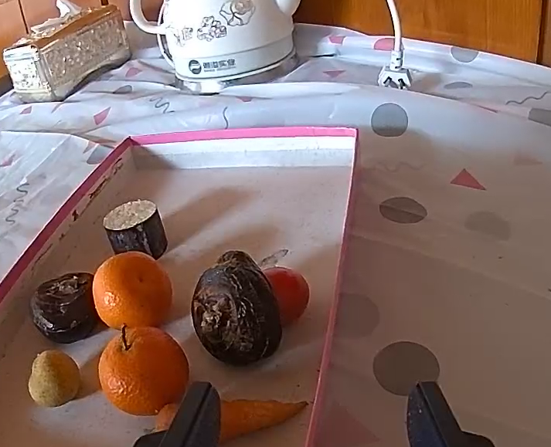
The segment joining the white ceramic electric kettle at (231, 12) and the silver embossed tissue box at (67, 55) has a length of 28.5 cm.
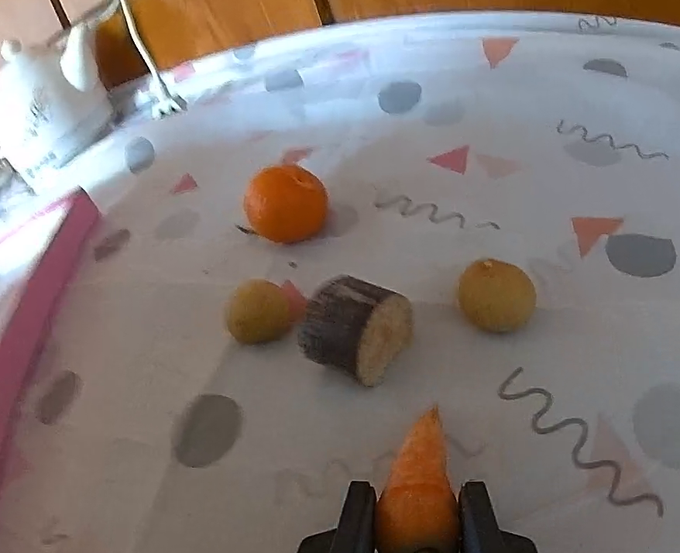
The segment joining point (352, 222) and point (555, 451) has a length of 14.5 cm.
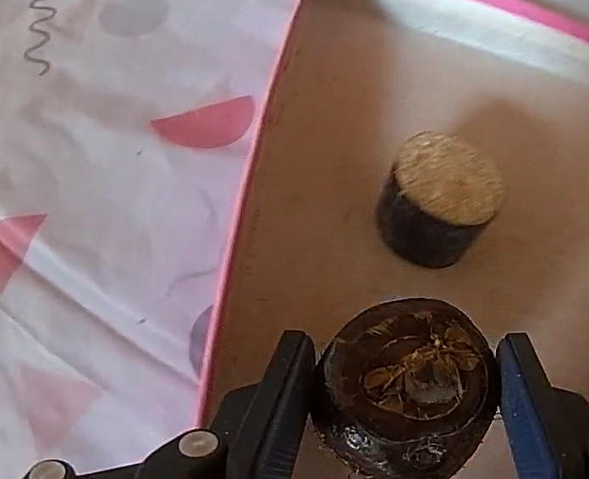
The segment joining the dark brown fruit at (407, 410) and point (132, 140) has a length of 12.3 cm.
